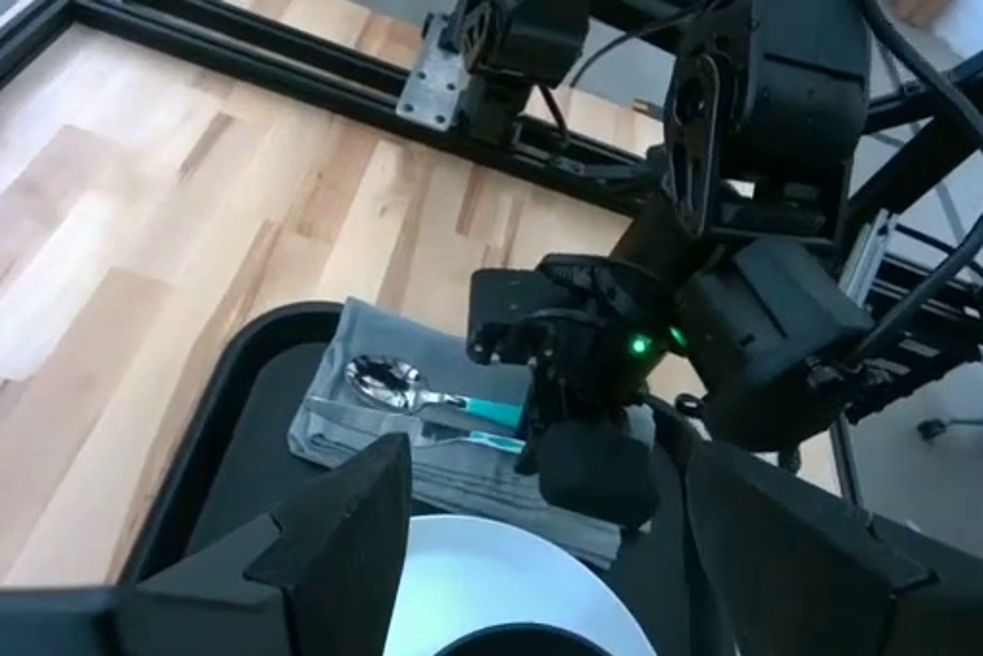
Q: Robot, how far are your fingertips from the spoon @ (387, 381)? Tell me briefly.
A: Straight-line range from the fingertips to the spoon @ (387, 381): 32.1 cm.
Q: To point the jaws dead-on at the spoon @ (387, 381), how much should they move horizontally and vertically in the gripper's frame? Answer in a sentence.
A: Aligning the claw with the spoon @ (387, 381) in the gripper's frame takes 8.3 cm to the left and 10.7 cm down.
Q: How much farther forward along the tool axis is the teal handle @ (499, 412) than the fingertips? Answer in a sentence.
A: The forward distance from the fingertips along the gripper's axis to the teal handle @ (499, 412) is 30.0 cm.
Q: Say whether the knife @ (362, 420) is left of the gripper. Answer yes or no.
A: Yes.
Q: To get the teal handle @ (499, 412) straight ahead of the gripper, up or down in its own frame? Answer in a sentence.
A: In the gripper's frame, the vertical direction toward the teal handle @ (499, 412) is down.
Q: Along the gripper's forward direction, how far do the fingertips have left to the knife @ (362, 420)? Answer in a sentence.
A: The approach depth from the fingertips to the knife @ (362, 420) is about 26.7 cm.
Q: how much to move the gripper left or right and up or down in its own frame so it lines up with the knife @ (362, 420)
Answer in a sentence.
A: The sideways and vertical offset from the gripper's axis to the knife @ (362, 420) is 9.6 cm to the left and 12.4 cm down.
